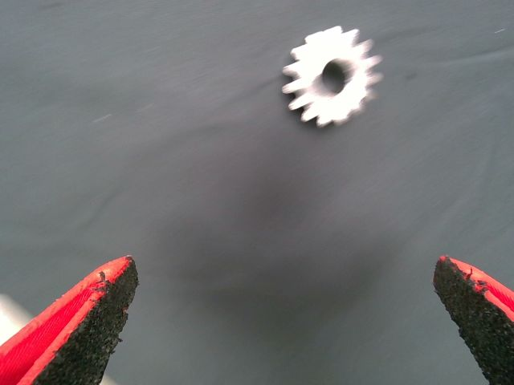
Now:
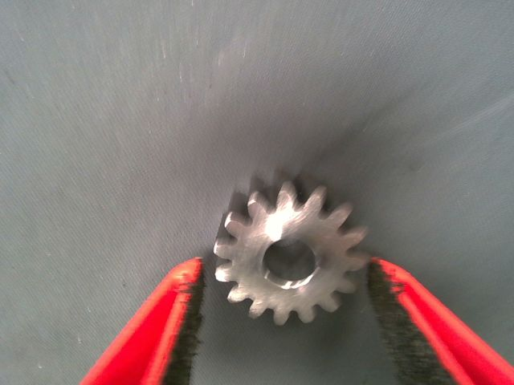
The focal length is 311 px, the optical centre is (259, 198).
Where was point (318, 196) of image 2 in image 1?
[363, 46]
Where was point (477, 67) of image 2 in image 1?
[468, 30]
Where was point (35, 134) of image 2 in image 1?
out of view
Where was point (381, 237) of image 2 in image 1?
[375, 115]
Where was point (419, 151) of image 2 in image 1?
[418, 68]
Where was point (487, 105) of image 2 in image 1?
[464, 56]
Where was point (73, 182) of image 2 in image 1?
out of view
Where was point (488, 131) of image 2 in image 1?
[459, 74]
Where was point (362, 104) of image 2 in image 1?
[399, 21]
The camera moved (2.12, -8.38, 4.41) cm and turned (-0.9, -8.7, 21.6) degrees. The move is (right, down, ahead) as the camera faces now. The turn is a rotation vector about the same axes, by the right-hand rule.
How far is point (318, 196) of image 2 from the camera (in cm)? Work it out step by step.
Match in image 1: (363, 46)
Lens distortion: small
With the camera's turn undone = (363, 46) rotated by (0.9, 8.7, -21.6) degrees = (349, -6)
Disparity in y = -6 - 196 = -202 px
Pixels from centre = -6 - 198 = -204 px
Depth = (focal length * move down - pixels from centre * move ahead) / disparity = (311 * (-8.38) - (-204) * 4.41) / (-202) = (-2606.18 - (-899.64)) / (-202) = -1706.54 / (-202) = 8.4 cm
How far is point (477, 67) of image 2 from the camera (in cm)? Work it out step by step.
Match in image 1: (468, 30)
Lens distortion: small
With the camera's turn undone = (468, 30) rotated by (0.9, 8.7, -21.6) degrees = (455, -77)
Disparity in y = -77 - 67 = -144 px
Pixels from centre = -77 - 198 = -275 px
Depth = (focal length * move down - pixels from centre * move ahead) / disparity = (311 * (-8.38) - (-275) * 4.41) / (-144) = (-2606.18 - (-1212.75)) / (-144) = -1393.43 / (-144) = 9.7 cm
